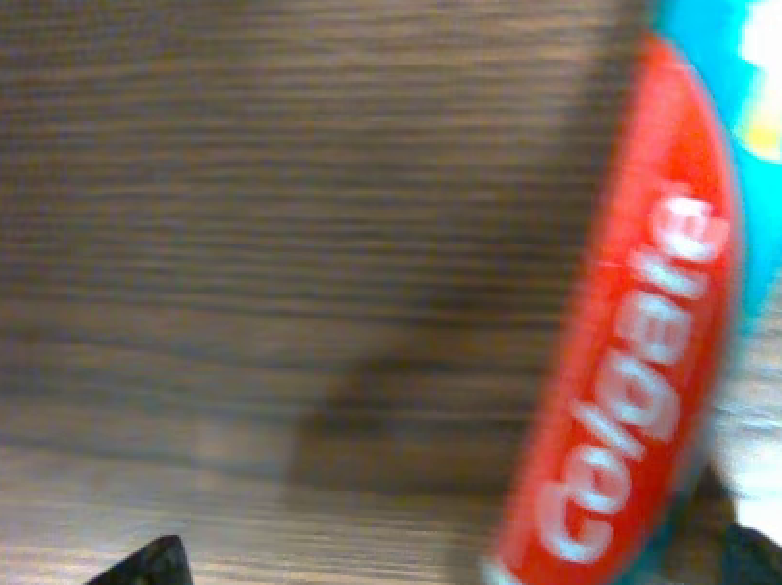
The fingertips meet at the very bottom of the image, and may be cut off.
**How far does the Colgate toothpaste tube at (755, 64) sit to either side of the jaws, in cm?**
Right: 3.7 cm

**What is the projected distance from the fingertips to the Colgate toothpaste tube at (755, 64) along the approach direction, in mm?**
About 5 mm

